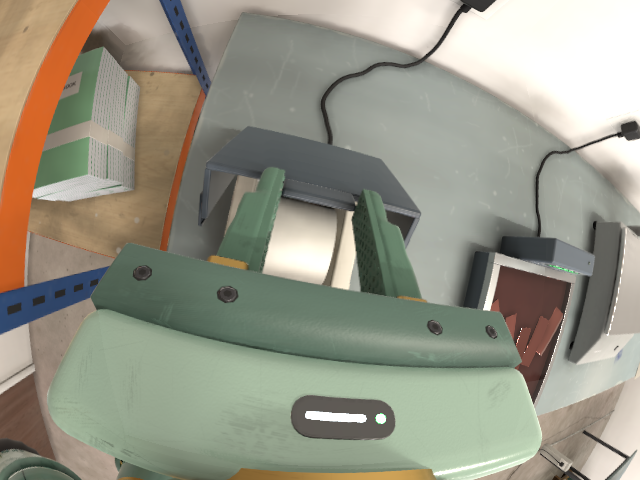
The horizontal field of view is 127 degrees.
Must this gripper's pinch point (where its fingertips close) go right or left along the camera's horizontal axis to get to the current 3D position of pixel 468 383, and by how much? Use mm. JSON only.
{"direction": "right", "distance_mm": 34}

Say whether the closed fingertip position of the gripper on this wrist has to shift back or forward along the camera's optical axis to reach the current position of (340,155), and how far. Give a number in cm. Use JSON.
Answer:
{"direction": "forward", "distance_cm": 8.0}

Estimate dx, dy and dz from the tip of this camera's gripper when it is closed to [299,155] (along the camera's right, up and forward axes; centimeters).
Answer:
(-1.5, 3.6, 4.8)

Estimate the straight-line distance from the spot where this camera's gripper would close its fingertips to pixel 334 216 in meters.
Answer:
0.127

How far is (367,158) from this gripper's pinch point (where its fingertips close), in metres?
0.118

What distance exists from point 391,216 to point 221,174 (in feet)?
0.408

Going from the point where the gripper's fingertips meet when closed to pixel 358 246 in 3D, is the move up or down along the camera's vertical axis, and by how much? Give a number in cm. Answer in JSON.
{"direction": "down", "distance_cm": 2.7}

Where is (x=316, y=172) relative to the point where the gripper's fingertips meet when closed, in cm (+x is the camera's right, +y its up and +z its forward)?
(-0.2, 1.8, 2.5)

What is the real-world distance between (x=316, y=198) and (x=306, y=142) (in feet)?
0.371

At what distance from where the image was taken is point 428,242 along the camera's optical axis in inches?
15.03

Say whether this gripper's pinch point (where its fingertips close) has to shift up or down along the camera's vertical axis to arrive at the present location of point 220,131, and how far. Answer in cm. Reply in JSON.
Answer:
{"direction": "up", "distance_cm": 11.3}

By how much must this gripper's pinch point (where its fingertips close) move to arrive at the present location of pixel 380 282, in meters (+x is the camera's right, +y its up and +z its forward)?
(0.021, -0.039, -0.053)

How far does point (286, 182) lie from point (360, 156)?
4.75 inches

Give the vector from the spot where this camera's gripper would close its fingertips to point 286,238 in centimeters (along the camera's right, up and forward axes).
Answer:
(-3.0, -2.3, 10.4)

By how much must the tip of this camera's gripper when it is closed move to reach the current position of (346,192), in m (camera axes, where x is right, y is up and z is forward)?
(0.015, 0.003, 0.011)

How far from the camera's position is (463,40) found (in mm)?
307

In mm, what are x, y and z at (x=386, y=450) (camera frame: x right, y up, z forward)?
(11, -36, 40)

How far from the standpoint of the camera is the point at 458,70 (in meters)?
0.382

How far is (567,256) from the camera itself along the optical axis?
298 mm

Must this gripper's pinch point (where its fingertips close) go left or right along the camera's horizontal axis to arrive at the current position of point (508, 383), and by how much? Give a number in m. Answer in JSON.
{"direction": "right", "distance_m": 0.047}
